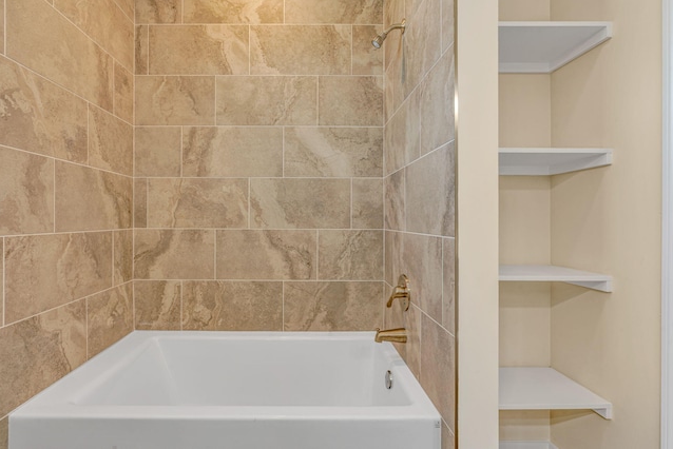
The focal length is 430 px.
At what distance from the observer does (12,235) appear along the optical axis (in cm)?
123

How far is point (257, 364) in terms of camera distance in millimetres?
2028

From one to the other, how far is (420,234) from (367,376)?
2.80 ft

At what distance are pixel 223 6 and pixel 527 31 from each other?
4.76 feet

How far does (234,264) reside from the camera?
2119 mm

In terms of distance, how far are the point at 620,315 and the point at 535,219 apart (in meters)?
0.49

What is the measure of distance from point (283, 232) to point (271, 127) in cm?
53

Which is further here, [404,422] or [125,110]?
[125,110]

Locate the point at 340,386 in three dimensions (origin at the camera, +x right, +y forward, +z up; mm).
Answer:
(17, 1999, -756)

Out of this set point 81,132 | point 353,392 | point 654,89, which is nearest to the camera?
point 654,89

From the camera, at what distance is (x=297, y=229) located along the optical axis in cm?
213

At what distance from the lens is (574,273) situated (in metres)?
1.41

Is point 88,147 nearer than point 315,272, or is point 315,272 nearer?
point 88,147

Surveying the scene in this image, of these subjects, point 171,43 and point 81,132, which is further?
point 171,43

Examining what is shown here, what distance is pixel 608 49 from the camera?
136 cm

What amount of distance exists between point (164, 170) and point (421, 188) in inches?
52.3

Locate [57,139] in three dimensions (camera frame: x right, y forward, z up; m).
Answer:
(-0.95, 1.45, 0.29)

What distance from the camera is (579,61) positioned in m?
1.50

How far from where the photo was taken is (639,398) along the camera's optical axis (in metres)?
1.21

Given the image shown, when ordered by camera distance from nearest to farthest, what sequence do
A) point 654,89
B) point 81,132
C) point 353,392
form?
point 654,89, point 81,132, point 353,392

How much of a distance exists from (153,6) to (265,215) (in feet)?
3.82

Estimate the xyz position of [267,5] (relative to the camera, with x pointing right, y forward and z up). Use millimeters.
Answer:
(-340, 2106, 1078)

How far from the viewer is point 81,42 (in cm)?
161
